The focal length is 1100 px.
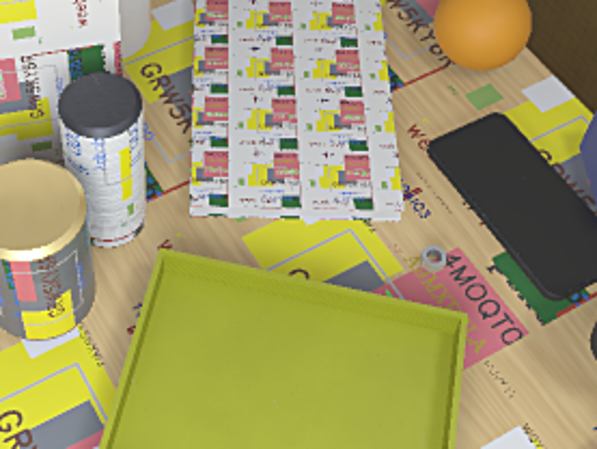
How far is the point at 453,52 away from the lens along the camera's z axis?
85.6 cm

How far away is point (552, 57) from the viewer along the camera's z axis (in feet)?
4.43

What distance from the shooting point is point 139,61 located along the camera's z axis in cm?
86.2

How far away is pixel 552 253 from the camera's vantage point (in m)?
0.79

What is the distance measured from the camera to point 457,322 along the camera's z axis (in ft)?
2.43

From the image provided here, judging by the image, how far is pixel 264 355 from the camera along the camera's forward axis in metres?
0.73

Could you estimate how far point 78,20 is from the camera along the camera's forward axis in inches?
26.10

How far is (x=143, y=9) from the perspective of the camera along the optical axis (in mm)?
840

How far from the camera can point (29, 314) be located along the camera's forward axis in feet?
2.25
